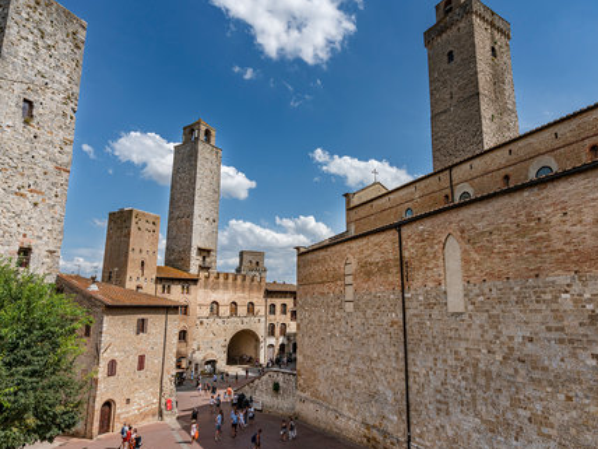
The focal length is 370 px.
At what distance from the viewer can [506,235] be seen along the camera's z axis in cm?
904

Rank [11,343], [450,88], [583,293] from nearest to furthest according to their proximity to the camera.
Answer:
[583,293] < [11,343] < [450,88]

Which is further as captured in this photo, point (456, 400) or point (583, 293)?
point (456, 400)

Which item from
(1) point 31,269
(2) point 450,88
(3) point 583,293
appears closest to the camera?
(3) point 583,293

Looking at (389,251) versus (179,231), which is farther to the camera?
(179,231)

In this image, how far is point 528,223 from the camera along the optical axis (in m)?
8.51

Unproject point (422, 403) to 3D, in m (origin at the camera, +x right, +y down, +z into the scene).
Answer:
(3.95, 5.66, 11.29)

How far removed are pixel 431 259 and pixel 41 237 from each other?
42.2 feet

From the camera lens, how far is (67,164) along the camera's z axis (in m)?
14.1

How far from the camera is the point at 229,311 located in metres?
37.8

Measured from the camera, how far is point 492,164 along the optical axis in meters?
14.7

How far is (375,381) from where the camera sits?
1353 cm

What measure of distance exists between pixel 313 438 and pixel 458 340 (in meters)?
9.24

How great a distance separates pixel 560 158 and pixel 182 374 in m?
32.1

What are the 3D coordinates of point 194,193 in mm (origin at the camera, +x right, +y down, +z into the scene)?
(-10104, -3073, 38037)

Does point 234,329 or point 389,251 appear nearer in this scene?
point 389,251

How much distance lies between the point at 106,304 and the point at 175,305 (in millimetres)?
4385

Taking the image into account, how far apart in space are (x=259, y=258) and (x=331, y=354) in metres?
32.2

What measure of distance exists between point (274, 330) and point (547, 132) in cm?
3401

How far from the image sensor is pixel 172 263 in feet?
126

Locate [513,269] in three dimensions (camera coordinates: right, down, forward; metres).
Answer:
(5.48, 1.14, 8.78)

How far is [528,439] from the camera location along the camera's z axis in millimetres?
8066

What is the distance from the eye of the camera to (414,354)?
11.8 m
